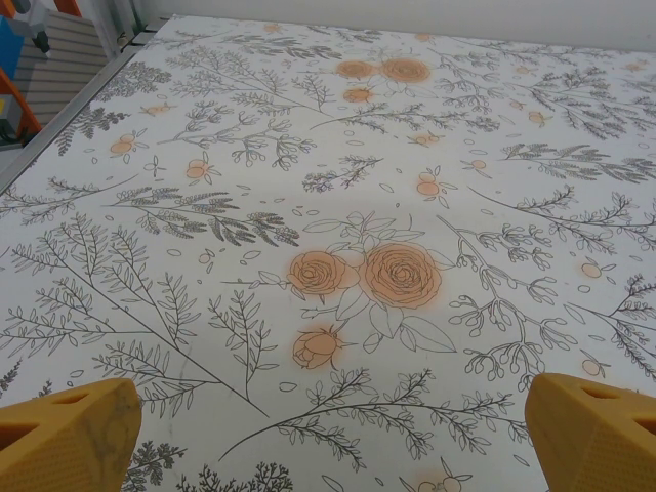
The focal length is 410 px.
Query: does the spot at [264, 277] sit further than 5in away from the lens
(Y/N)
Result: Y
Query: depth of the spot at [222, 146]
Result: 10.3in
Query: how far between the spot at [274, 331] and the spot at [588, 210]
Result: 7.5in
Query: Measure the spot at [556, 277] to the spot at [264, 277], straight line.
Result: 5.7in
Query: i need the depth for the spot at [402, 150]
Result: 10.3in
